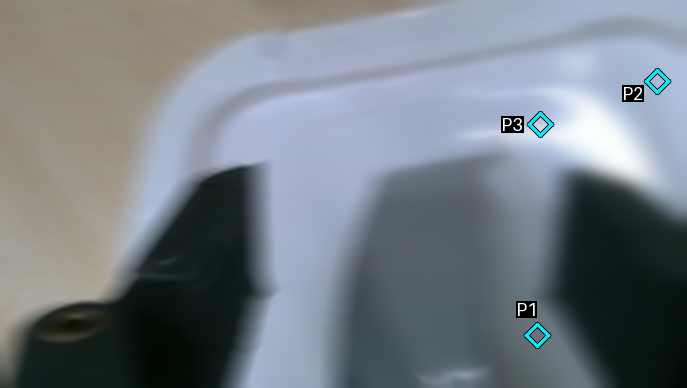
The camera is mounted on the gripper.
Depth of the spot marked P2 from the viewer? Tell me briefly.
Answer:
The estimated depth of the spot marked P2 from the camera is 159 millimetres.
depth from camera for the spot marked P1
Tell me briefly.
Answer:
In this image, the depth of the spot marked P1 is roughly 128 millimetres.
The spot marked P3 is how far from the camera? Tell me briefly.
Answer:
The distance from the camera to the spot marked P3 is 160 millimetres.
